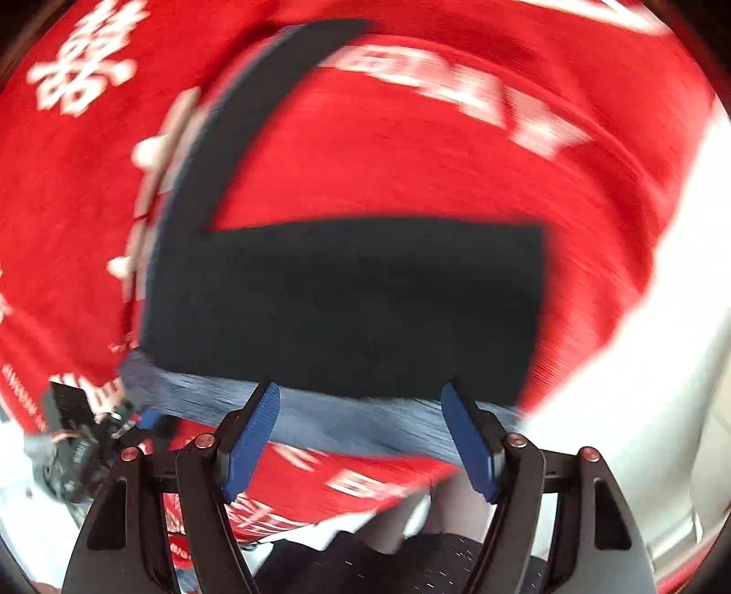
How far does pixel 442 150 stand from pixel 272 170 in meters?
0.121

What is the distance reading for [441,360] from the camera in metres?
0.154

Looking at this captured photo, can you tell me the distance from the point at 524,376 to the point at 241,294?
0.211 metres

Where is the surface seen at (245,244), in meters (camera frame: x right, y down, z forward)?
(-0.089, -0.052, 0.203)

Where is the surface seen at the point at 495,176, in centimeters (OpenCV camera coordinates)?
(7.1, -7.0, 12.2)

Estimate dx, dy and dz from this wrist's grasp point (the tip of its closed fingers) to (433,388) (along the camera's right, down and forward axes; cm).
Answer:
(4.3, 0.9, 2.9)

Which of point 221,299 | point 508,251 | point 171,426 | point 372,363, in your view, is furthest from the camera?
point 171,426

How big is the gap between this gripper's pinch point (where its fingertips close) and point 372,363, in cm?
4.0

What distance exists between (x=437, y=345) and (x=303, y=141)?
16.1cm

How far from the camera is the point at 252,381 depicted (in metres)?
0.217

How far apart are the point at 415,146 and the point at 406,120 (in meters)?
0.020

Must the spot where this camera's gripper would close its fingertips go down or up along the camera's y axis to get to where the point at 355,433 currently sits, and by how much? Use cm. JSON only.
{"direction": "down", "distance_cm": 5.0}

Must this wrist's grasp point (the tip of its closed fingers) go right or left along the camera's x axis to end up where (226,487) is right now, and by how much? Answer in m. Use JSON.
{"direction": "left", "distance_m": 0.039}

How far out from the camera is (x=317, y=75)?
0.516ft

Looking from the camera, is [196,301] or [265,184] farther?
[196,301]

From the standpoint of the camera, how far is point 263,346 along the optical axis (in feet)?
0.672

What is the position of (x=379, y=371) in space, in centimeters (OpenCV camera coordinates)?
(1.2, 3.7, 16.7)

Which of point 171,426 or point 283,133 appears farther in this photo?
point 171,426

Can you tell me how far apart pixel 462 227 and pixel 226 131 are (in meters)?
0.221

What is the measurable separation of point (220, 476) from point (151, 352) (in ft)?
1.228

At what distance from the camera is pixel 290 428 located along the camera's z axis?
20.7 cm

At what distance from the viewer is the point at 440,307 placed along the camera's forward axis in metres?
0.150

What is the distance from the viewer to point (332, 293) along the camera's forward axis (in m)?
0.173

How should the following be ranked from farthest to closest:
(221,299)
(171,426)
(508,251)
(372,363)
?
(171,426)
(221,299)
(372,363)
(508,251)

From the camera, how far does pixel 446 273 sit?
0.466ft

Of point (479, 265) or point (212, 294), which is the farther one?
point (212, 294)

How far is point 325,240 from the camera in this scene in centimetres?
16.7
